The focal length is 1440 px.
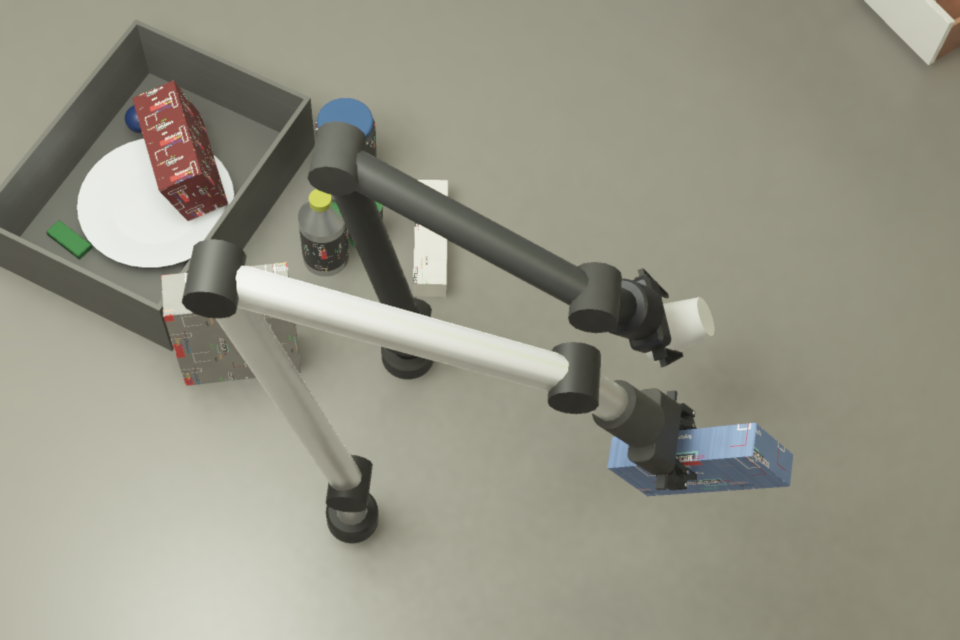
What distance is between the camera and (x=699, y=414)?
2.014 m

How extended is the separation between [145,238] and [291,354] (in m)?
0.316

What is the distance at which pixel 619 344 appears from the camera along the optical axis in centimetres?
206.0

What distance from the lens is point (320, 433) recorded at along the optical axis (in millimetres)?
1641

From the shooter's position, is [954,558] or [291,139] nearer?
[954,558]

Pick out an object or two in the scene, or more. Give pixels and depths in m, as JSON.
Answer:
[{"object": "block", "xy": [69, 239], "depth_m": 2.084}]

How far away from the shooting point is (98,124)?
2.168 m

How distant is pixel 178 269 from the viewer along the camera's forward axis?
2.083 meters

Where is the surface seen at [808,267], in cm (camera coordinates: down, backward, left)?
(-7.8, -213.5, -48.7)

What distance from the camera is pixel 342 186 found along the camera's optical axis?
1.614m

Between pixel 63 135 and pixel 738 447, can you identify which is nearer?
pixel 738 447

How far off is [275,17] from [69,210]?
46.7 cm

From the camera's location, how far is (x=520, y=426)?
199.3 cm

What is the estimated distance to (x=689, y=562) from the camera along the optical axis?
1.911 meters

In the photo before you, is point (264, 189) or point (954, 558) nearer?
point (954, 558)

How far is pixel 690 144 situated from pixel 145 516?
989mm

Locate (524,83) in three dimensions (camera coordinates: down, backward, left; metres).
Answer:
(-0.373, -2.273, -0.070)

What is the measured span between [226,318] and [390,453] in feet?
2.005
